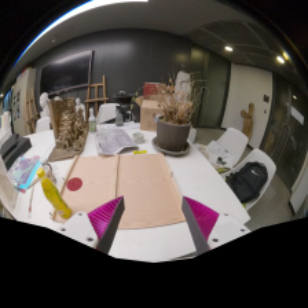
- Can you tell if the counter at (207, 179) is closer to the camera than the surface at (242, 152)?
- Yes.
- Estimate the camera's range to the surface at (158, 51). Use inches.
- Estimated at 77.3 inches.
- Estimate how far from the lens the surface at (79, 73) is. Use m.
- It's 1.719 meters away.
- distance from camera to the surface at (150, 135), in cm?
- It's about 101.4 centimeters away.
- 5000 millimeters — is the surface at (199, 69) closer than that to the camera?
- Yes.
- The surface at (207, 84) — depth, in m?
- Somewhere near 2.843 meters.
